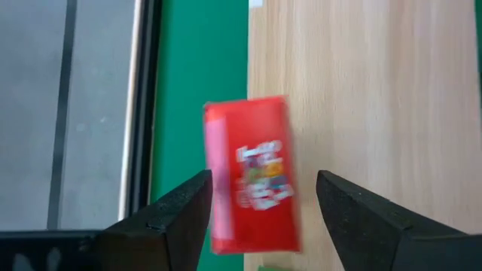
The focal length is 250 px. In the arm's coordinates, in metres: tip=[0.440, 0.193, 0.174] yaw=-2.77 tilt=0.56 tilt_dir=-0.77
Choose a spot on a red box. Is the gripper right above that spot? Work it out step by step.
Red box: pixel (252, 173)
Spot straight below the gripper: (265, 180)
Gap right in the picture ≈ -0.005 m
Gap up in the picture ≈ 0.003 m
Picture right, in the arm's axes = (cos(yaw), sin(yaw)) = (cos(-2.77), sin(-2.77)) = (-0.932, -0.363)
Picture up, in the arm's axes = (-sin(yaw), cos(yaw)) = (0.363, -0.932)
Move = gap right × picture right + gap up × picture up = -0.005 × (-0.932, -0.363) + 0.003 × (0.363, -0.932) = (0.006, -0.001) m
Goal = tip + move = (0.440, 0.193) + (0.006, -0.001) = (0.446, 0.192) m
Distance to move = √(0.006² + (-0.001)²) = 0.006 m
Lined up (within 0.02 m)? 0.006 < 0.02, so yes
